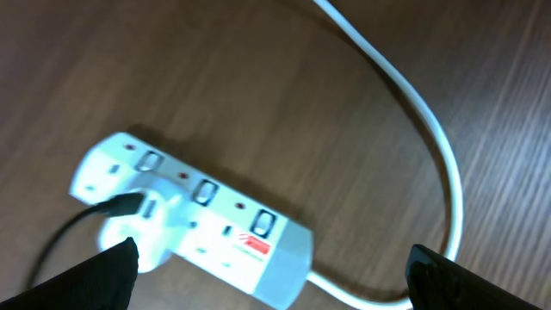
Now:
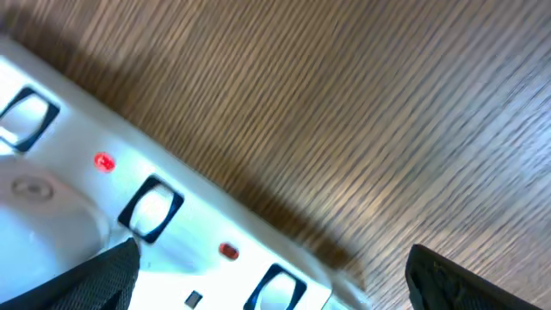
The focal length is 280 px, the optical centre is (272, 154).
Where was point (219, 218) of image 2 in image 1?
[234, 192]
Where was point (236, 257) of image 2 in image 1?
[244, 208]
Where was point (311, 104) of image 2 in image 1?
[267, 144]
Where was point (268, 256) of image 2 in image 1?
[258, 206]
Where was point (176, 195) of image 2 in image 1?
[215, 185]
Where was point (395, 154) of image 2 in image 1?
[305, 158]
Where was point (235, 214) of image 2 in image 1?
[240, 193]
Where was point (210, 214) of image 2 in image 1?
[230, 191]
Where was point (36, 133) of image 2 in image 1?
[155, 167]
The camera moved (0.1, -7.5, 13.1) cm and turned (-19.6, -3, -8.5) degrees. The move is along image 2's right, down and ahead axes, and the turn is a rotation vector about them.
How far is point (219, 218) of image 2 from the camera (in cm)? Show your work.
Same point in image 1: (234, 192)
Lens distortion: small
Corrected for the turn = (234, 192) rotated by (19.6, 3, 8.5) degrees = (250, 90)
Parallax in y = 90 − 218 = -128 px
Pixels from centre = 90 − 154 = -64 px
Depth = (focal length × move down − pixels from centre × move ahead) / parallax = (280 × (-7.5) − (-64) × 13.1) / (-128) = (-2100 − (-838.4)) / (-128) = -1261.6 / (-128) = 9.9 cm
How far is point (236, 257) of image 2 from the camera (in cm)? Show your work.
Same point in image 1: (244, 208)
Lens distortion: small
Corrected for the turn = (244, 208) rotated by (19.6, 3, 8.5) degrees = (258, 108)
Parallax in y = 108 − 257 = -149 px
Pixels from centre = 108 − 154 = -46 px
Depth = (focal length × move down − pixels from centre × move ahead) / parallax = (280 × (-7.5) − (-46) × 13.1) / (-149) = (-2100 − (-602.6)) / (-149) = -1497.4 / (-149) = 10.0 cm
